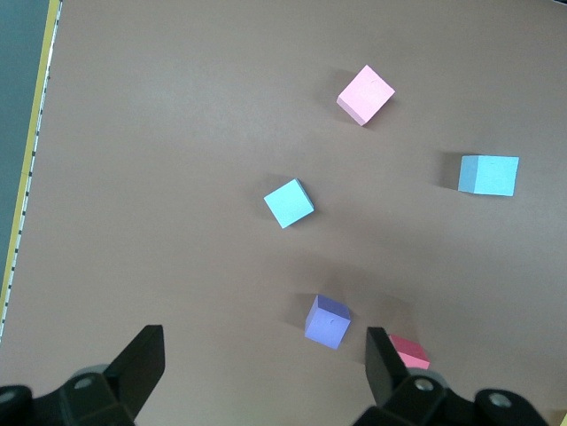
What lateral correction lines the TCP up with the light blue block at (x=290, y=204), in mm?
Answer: 16 mm to the right
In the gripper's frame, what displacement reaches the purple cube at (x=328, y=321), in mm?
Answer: 81 mm to the right, 153 mm down, 411 mm forward
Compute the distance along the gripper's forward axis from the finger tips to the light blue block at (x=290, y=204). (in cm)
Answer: 40.1 cm
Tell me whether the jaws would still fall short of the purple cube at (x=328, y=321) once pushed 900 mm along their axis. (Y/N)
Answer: N
